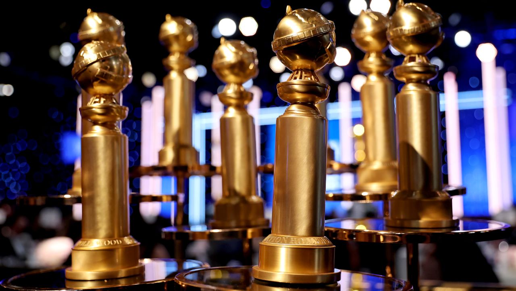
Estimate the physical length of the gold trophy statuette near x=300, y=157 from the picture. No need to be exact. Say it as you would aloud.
twenty-nine centimetres

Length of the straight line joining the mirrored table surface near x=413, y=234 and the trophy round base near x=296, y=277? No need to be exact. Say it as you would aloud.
nineteen centimetres

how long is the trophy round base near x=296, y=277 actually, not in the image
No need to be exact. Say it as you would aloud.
nine centimetres

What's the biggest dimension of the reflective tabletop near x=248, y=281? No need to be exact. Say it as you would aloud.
twenty-five centimetres

